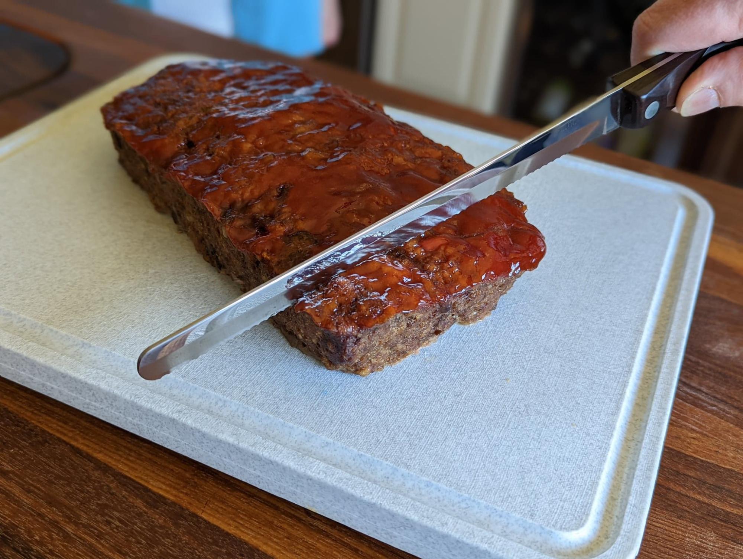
How far is the spot at (91, 220) from me, looking through this camera?
(1) 113.1 cm
(2) 45.2 cm
(3) 71.5 cm
=> 2
Which is closer to the camera if you compare the spot at (71, 172) and the glazed meatloaf loaf?
(1) the spot at (71, 172)
(2) the glazed meatloaf loaf
=> 2
How far does the spot at (397, 314) lie from the point of view of this shot?
(1) 59.6 cm
(2) 96.5 cm
(3) 22.8 cm
(4) 36.8 cm
=> 4
Give me the depth of the spot at (7, 176).
(1) 47.3 cm
(2) 25.2 cm
=> 1
Quick check: how far is the spot at (7, 176) from the glazed meatloaf loaf located at (312, 196)?
(1) 32.9 cm
(2) 17.0 cm
=> 2
